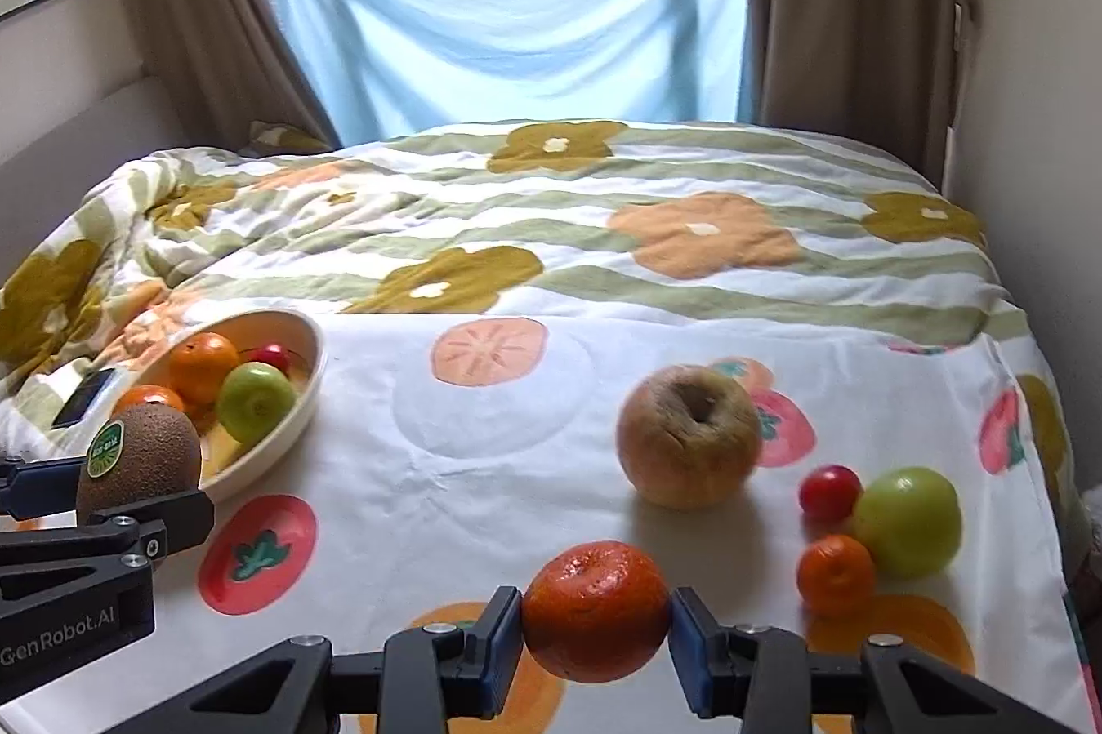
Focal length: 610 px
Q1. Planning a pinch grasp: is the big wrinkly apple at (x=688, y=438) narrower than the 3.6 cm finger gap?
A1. nope

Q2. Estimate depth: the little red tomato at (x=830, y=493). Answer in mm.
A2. 284 mm

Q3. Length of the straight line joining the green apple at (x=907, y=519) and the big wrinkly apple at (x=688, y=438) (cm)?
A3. 11 cm

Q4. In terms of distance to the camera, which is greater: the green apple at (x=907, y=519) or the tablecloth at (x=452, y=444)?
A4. the tablecloth

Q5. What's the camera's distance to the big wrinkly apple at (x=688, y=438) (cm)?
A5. 27 cm

